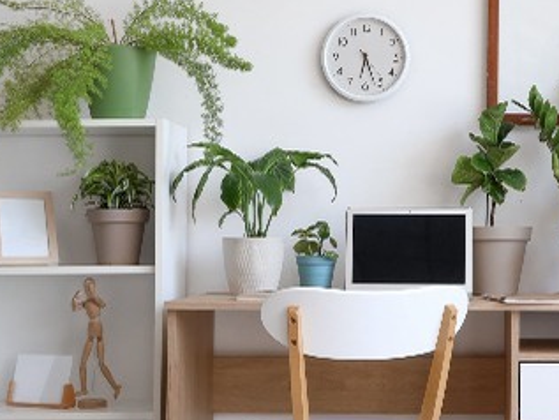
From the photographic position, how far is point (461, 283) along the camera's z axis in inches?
128

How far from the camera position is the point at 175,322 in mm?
3084

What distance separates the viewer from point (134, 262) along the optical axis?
11.0 feet

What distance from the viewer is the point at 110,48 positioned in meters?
3.28

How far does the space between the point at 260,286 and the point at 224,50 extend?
648 mm

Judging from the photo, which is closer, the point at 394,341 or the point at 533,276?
the point at 394,341

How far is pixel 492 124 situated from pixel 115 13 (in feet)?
3.82

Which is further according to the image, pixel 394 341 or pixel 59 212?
pixel 59 212

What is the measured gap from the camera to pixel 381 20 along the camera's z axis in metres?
3.48

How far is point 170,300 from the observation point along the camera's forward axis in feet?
10.4

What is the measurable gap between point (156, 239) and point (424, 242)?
2.36ft

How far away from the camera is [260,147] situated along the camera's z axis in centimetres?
355

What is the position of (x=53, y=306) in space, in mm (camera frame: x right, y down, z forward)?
(-656, 281, 3614)

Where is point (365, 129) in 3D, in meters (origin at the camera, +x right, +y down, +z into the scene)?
(0.25, -0.23, 3.51)

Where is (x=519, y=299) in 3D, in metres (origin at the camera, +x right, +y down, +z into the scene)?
(0.61, 0.23, 3.04)

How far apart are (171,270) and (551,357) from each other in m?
1.06

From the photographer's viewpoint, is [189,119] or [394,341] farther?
[189,119]

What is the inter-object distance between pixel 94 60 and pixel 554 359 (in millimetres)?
1407

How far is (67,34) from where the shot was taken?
127 inches

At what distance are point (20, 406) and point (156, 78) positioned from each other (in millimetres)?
1012

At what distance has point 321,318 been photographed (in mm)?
2663
